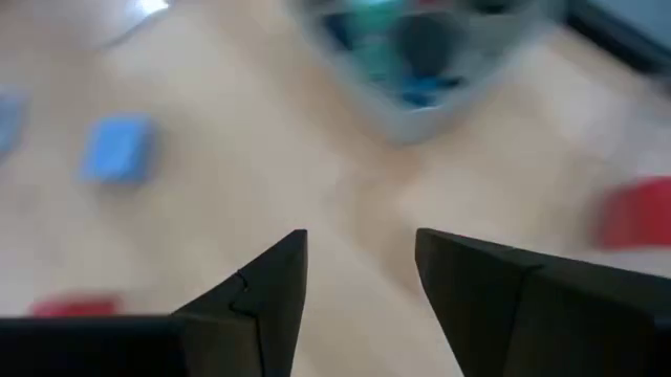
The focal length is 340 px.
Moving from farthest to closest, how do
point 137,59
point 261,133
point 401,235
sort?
point 137,59, point 261,133, point 401,235

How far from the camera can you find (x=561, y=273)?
6.0cm

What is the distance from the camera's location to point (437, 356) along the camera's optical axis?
0.259m

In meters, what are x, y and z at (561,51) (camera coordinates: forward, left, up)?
(0.317, -0.212, 0.128)

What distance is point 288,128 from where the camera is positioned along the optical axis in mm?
320

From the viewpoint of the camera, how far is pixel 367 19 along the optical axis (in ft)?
0.835

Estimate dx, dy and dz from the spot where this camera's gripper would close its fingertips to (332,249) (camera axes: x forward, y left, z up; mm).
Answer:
(178, 13, -33)

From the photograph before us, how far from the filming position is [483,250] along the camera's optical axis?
80mm

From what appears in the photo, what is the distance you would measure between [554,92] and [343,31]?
198mm

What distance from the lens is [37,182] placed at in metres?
0.327

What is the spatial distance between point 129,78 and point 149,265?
7.72 inches

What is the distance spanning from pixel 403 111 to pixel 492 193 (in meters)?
0.116

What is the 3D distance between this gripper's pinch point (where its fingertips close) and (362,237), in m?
0.180

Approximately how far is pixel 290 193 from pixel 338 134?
0.069 meters

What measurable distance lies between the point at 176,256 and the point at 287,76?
0.641ft

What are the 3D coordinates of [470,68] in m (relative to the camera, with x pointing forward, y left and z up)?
(0.243, -0.097, 0.086)

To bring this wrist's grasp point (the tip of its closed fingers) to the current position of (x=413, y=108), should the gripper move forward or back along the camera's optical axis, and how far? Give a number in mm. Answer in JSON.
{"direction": "forward", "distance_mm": 122}

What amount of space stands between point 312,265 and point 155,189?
0.164 meters

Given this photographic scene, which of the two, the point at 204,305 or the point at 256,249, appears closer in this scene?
the point at 204,305

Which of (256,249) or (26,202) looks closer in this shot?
(256,249)

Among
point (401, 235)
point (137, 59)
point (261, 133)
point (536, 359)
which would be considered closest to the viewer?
point (536, 359)

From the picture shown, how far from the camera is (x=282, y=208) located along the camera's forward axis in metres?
0.300

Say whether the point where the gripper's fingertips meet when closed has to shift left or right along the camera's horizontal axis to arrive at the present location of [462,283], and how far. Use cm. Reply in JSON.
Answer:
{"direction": "right", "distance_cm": 1.8}

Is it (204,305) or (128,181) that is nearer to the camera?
(204,305)

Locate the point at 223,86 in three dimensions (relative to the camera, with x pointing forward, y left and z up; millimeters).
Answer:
(338, 111, 101)

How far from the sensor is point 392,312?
270 mm

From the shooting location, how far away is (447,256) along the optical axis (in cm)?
8.4
